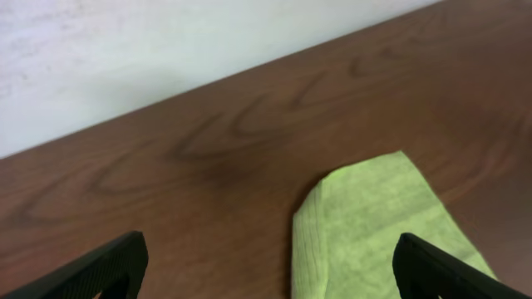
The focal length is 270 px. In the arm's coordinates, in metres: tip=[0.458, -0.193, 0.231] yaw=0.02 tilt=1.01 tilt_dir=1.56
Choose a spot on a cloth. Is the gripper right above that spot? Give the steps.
Cloth: at (374, 202)
Going straight down, the gripper lands at: (256, 292)
Gap right in the picture ≈ 0.151 m
Gap up in the picture ≈ 0.106 m
Picture right, in the arm's axes = (cos(yaw), sin(yaw)) = (cos(0.02), sin(0.02)) = (1.000, 0.020)
Picture up, in the arm's axes = (-sin(yaw), cos(yaw)) = (-0.020, 1.000)
Move = gap right × picture right + gap up × picture up = 0.151 × (1.000, 0.020) + 0.106 × (-0.020, 1.000) = (0.149, 0.109) m
Target = tip + move = (0.458, -0.193) + (0.149, 0.109) = (0.607, -0.084) m
Length of the move = √(0.149² + 0.109²) = 0.185 m
Lined up (within 0.02 m)? 0.185 ≥ 0.02, so no
